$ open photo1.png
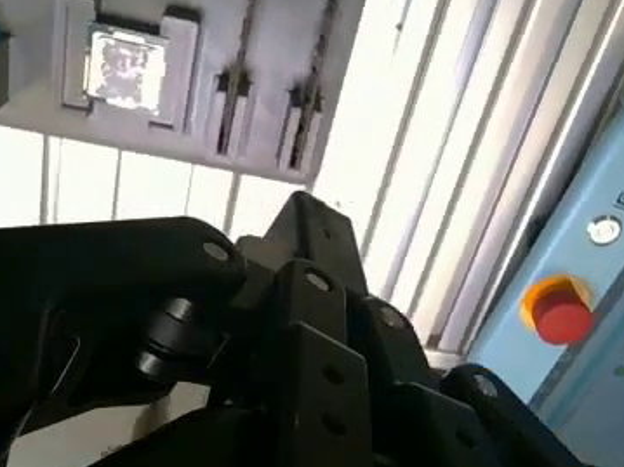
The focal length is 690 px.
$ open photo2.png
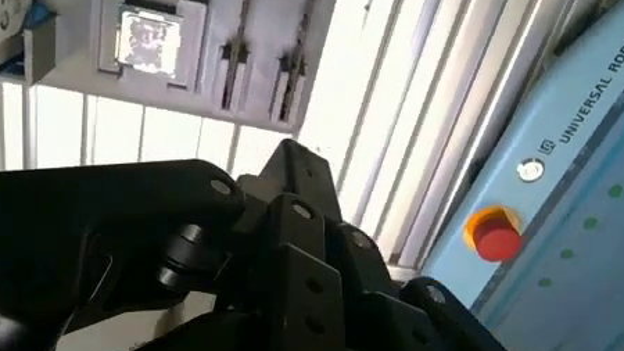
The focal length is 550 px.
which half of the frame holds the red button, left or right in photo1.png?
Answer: right
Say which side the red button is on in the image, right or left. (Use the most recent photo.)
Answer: right
